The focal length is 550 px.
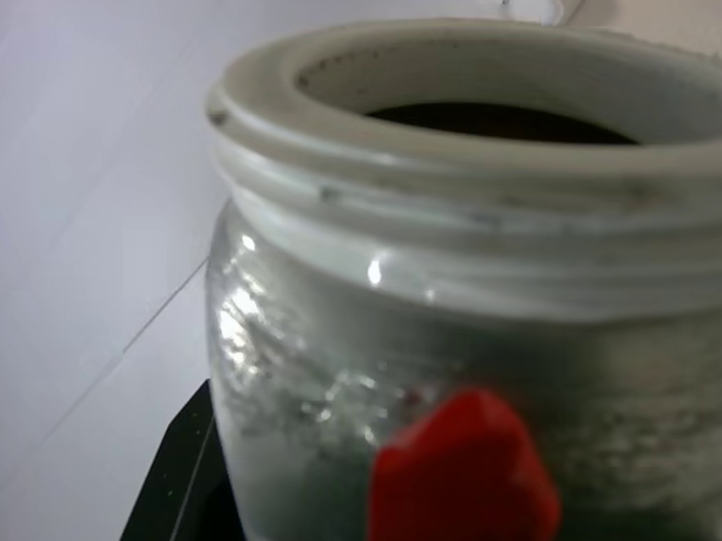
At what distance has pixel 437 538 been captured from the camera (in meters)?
0.075

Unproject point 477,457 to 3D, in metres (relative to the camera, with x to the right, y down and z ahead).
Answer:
(0.026, 0.042, 0.120)

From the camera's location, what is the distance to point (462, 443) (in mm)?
128

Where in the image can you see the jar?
(496, 353)

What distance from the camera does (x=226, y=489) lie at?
64mm

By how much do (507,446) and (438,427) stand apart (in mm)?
19

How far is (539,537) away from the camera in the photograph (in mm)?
84

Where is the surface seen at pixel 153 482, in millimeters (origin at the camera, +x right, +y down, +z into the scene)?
(-24, 25, 64)

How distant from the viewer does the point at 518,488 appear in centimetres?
10.1

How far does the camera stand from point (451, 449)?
12.1 cm

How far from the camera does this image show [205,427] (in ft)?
0.226

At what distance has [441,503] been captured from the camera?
3.44 inches
